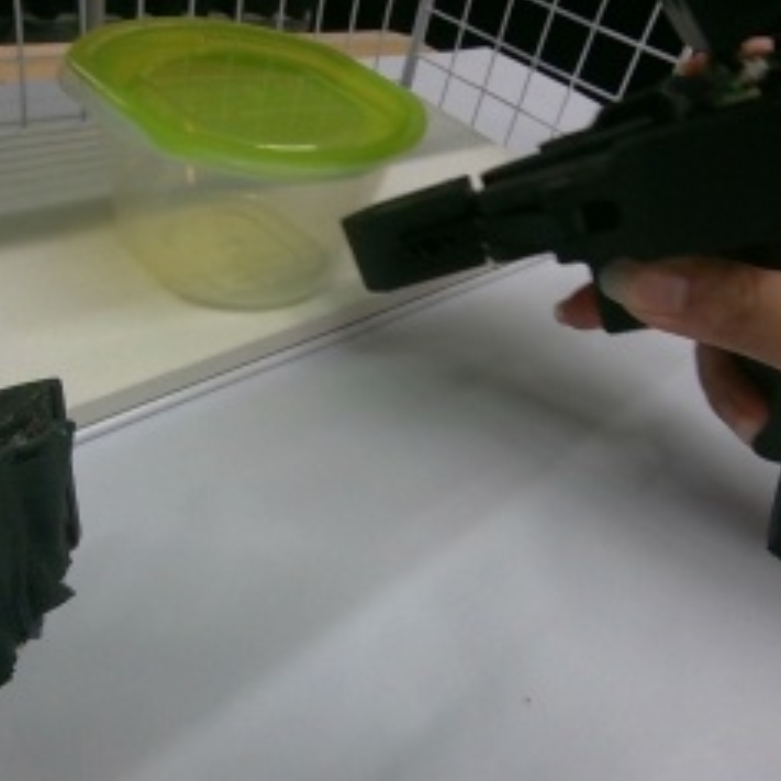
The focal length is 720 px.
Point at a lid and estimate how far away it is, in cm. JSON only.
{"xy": [252, 100], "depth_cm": 23.3}
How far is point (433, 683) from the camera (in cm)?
17.1
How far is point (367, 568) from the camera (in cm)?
19.1
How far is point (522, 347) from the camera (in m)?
0.284
